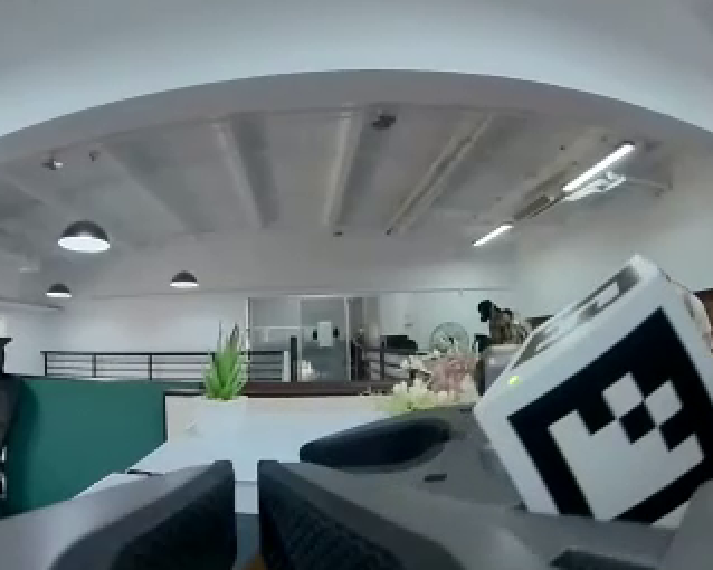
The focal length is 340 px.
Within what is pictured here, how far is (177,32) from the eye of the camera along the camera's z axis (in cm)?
115.5

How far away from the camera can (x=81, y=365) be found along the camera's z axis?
4438 millimetres

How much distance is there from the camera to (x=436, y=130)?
3.82 metres

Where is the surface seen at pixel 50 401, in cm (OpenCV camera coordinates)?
(-100.0, 40.4, 78.0)

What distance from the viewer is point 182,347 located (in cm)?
490.8

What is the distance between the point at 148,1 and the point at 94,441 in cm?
203.0

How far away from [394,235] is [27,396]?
218.09 inches

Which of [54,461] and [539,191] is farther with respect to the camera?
[539,191]

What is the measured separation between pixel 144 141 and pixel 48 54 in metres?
2.23

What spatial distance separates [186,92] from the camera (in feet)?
3.68

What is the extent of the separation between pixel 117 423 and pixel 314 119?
347.1 cm

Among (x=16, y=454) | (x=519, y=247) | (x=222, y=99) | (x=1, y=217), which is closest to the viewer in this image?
(x=16, y=454)

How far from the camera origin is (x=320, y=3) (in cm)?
127.6

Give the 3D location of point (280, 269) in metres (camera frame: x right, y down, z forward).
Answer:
(-1.215, -0.264, 5.426)

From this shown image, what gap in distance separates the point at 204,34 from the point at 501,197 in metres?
5.00

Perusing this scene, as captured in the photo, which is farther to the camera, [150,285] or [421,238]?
[421,238]

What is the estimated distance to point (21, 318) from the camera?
161.61 inches

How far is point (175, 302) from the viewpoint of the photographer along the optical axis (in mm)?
5059

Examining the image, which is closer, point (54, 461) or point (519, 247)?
point (54, 461)

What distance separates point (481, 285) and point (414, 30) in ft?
16.40

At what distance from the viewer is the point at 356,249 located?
18.771 ft

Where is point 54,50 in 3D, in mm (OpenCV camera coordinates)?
(-1414, -1283, 1068)

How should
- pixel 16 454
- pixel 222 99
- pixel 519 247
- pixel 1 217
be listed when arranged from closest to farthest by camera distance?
pixel 16 454 → pixel 222 99 → pixel 1 217 → pixel 519 247
